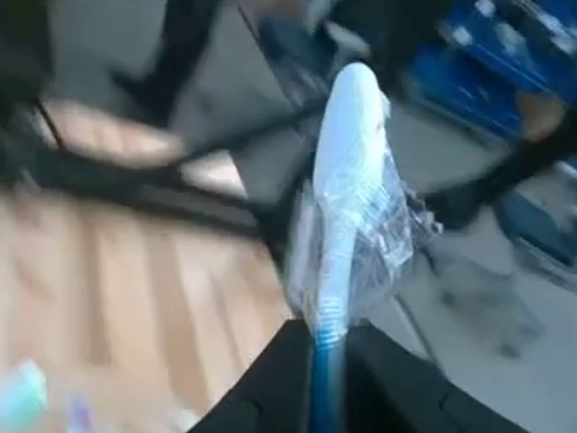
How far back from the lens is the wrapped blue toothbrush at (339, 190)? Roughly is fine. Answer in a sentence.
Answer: From where the picture was taken, the wrapped blue toothbrush at (339, 190) is about 11 cm away.
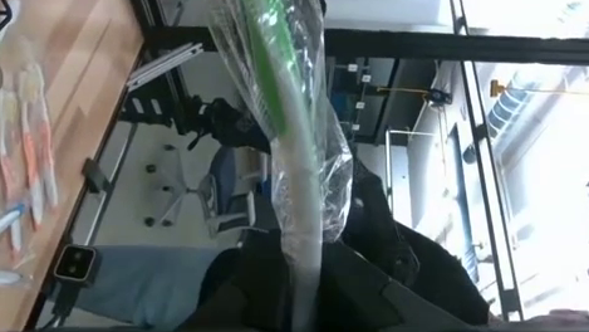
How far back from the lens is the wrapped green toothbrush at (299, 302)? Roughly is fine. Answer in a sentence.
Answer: From where the picture was taken, the wrapped green toothbrush at (299, 302) is about 8 cm away.
